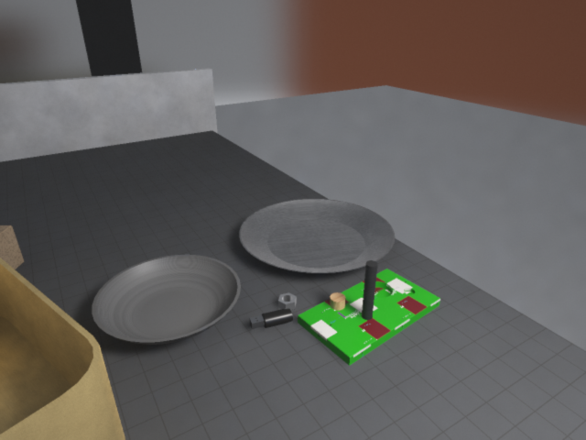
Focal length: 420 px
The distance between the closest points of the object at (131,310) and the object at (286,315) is 0.02 m.
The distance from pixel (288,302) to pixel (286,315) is 0.02 m.
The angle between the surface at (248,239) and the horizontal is 28 deg.
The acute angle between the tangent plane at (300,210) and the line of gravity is 65 deg.
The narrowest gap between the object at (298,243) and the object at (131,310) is 0.04 m.
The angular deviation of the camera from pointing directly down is 63 deg.
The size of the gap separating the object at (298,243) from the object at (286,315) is 0.05 m.
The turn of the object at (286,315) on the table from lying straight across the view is 20 deg.
